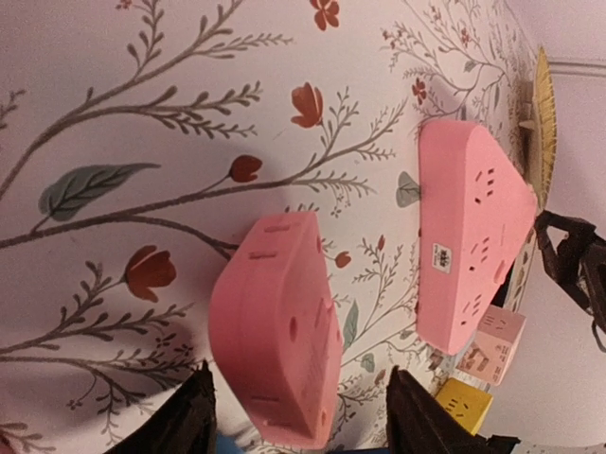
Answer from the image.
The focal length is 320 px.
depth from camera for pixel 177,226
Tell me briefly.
8.5 centimetres or so.
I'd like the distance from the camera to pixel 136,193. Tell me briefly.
Estimated at 7.6 centimetres.
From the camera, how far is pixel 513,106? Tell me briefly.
Estimated at 29.5 centimetres.
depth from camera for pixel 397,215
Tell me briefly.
It's about 15.8 centimetres away.
